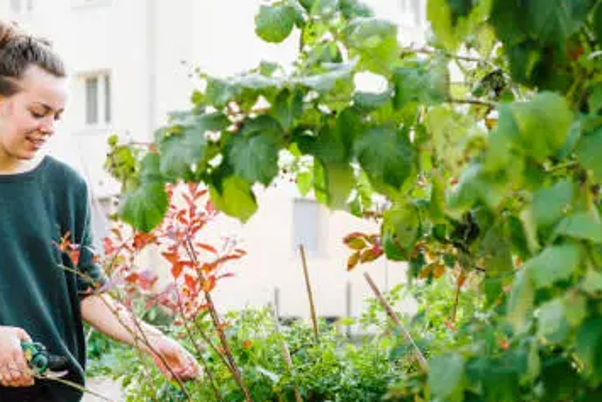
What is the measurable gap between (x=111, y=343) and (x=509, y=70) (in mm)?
5122

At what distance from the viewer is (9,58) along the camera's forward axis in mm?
3446

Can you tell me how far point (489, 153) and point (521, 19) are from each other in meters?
0.28

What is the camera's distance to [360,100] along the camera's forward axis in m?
2.02

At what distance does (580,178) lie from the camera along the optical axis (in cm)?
184

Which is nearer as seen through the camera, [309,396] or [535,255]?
[535,255]

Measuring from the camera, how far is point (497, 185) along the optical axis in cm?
165

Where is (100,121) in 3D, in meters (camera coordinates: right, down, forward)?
(-3.72, -1.49, 24.67)

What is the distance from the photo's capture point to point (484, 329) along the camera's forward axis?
1.98 m

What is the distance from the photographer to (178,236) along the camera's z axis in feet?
10.2

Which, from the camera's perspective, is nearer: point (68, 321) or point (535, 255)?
point (535, 255)

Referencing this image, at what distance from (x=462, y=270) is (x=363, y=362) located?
0.77 metres

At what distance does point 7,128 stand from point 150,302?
0.61 metres

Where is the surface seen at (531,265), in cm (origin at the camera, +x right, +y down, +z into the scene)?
(26, 7, 152)

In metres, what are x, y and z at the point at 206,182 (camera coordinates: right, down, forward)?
(-0.14, -0.03, 1.98)

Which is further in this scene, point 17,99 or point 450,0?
point 17,99

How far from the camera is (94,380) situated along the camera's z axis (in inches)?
212

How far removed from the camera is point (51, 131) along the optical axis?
343 cm

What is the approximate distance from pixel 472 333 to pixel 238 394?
136cm

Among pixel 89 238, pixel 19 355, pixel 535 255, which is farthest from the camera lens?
pixel 89 238

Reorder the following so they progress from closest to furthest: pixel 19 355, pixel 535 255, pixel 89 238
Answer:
pixel 535 255
pixel 19 355
pixel 89 238

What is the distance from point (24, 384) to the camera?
10.2 ft

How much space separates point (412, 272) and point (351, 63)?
70cm
